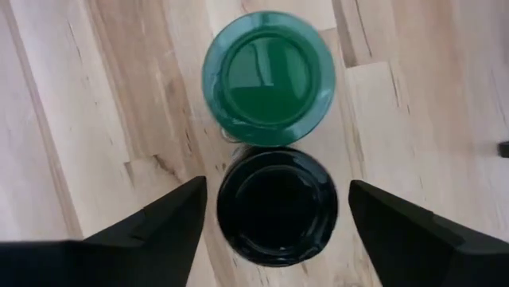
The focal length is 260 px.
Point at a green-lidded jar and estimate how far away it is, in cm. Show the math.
Pixel: (269, 75)
Opposite edges: (231, 22), (305, 134)
Apparent size = √((305 - 231)² + (134 - 22)²) = 134 px
Real size ≈ 4.4 cm
Distance from the camera = focal length × real size / apparent size = 260 × 4.4 / 134 = 8.5 cm
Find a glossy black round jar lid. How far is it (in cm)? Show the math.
Pixel: (278, 198)
Opposite edges: (217, 207), (337, 207)
Apparent size = 337 - 217 = 120 px
Real size ≈ 4.1 cm
Distance from the camera = focal length × real size / apparent size = 260 × 4.1 / 120 = 8.9 cm
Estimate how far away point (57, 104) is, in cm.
18.6
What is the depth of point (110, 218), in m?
0.194
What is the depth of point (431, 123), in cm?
19.9
